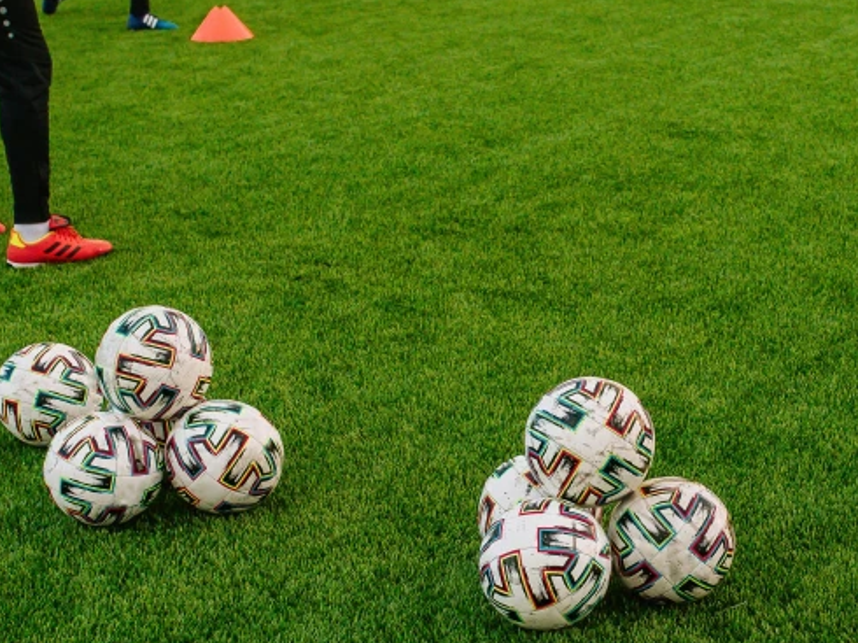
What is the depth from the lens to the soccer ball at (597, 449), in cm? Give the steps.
Edge pixels: (523, 442), (655, 442)
True size across the line of sight: about 28.6 cm
Apparent size = 655 - 523 = 132 px
Focal length: about 1150 px
Depth = focal length * true size / apparent size = 1150 * 28.6 / 132 = 249.2 cm
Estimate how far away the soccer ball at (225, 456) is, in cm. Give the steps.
Edge pixels: (164, 456), (285, 456)
True size across the line of sight: about 29.9 cm
Apparent size = 285 - 164 = 121 px
Depth = focal length * true size / apparent size = 1150 * 29.9 / 121 = 284.2 cm
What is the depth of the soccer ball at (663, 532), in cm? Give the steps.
Edge pixels: (609, 539), (735, 539)
True size across the line of sight: about 27.1 cm
Apparent size = 735 - 609 = 126 px
Depth = focal length * true size / apparent size = 1150 * 27.1 / 126 = 247.3 cm
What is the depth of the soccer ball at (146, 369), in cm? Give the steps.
Edge pixels: (94, 363), (212, 363)
True size across the line of sight: about 30.0 cm
Apparent size = 212 - 94 = 118 px
Depth = focal length * true size / apparent size = 1150 * 30.0 / 118 = 292.4 cm
